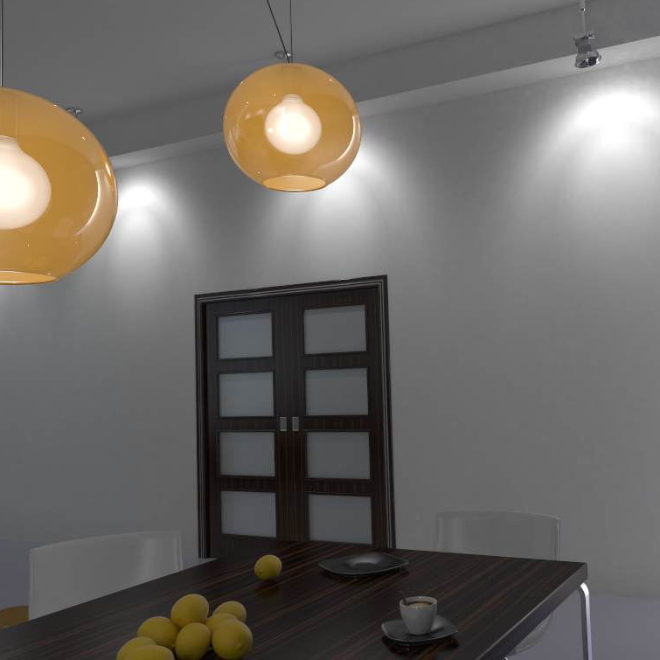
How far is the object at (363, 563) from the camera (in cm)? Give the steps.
Edges: (318, 564), (408, 562)
Physical size ≈ 26.6 cm
Apparent size = sqrt((408 - 318)^2 + (564 - 562)^2) = 90 px
Focal length ≈ 780 px
Distance from the camera = focal length * physical size / apparent size = 780 * 26.6 / 90 = 230.5 cm
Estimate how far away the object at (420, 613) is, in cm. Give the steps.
Edges: (419, 596), (419, 635)
Physical size ≈ 8.6 cm
Apparent size = 635 - 596 = 39 px
Distance from the camera = focal length * physical size / apparent size = 780 * 8.6 / 39 = 172.0 cm
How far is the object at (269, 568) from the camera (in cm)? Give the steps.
Edges: (254, 567), (281, 567)
Physical size ≈ 7.8 cm
Apparent size = 281 - 254 = 27 px
Distance from the camera = focal length * physical size / apparent size = 780 * 7.8 / 27 = 225.3 cm
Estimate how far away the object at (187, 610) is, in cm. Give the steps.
Edges: (171, 611), (208, 611)
Physical size ≈ 8.0 cm
Apparent size = 208 - 171 = 37 px
Distance from the camera = focal length * physical size / apparent size = 780 * 8.0 / 37 = 168.6 cm
